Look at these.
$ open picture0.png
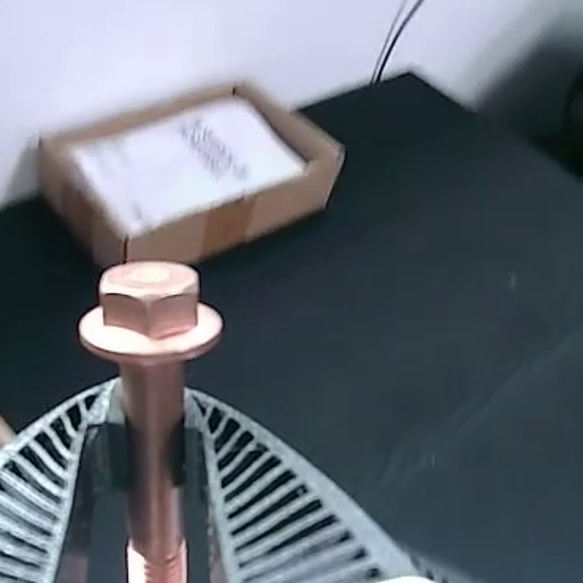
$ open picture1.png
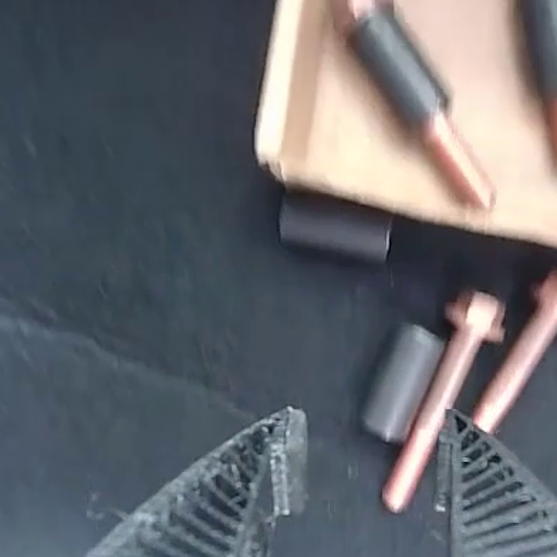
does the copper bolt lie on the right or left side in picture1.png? Right
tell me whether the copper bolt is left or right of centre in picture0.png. Left
